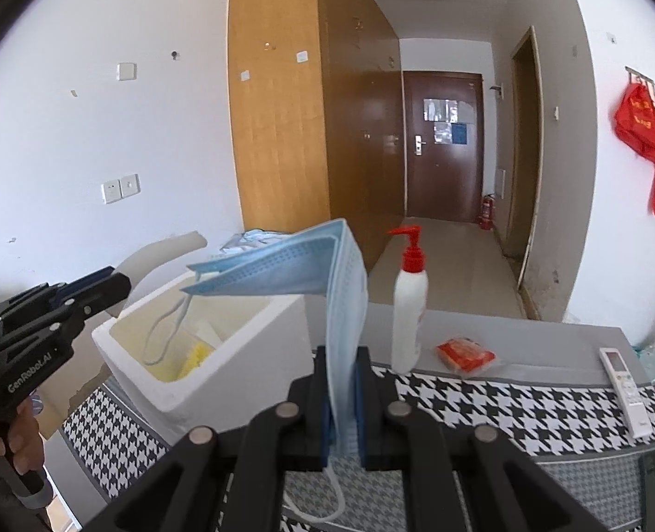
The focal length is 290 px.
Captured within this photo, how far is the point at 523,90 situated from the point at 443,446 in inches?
112.19

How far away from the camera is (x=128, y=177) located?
0.942 metres

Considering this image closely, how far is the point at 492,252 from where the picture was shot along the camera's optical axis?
99.89 inches

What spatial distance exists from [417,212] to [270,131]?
2784 millimetres

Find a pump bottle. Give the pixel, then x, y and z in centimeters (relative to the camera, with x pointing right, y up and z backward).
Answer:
(408, 308), at (9.6, -5.0, -32.3)

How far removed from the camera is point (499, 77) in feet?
7.403

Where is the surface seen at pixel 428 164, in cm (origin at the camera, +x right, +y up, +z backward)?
(130.1, 134.2, -338.5)

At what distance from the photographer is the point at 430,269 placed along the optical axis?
2.314 metres

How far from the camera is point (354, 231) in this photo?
1.842m

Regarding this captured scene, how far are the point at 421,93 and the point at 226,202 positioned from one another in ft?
9.693

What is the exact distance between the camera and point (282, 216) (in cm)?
157.8

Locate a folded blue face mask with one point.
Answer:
(322,271)

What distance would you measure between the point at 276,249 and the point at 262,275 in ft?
0.049

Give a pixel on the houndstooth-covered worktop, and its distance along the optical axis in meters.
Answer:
[502,405], 0.280 meters

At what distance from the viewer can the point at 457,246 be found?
9.027ft

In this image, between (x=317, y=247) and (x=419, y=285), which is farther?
(x=419, y=285)

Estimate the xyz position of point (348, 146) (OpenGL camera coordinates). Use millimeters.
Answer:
(117, 708, -1575)

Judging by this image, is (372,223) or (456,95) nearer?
(372,223)

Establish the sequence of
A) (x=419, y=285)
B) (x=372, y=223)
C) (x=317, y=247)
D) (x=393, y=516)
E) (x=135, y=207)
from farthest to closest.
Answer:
(x=372, y=223) > (x=135, y=207) > (x=419, y=285) > (x=393, y=516) > (x=317, y=247)

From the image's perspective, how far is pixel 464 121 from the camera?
2944 mm

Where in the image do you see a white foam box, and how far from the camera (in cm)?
(230, 360), 19.2 cm
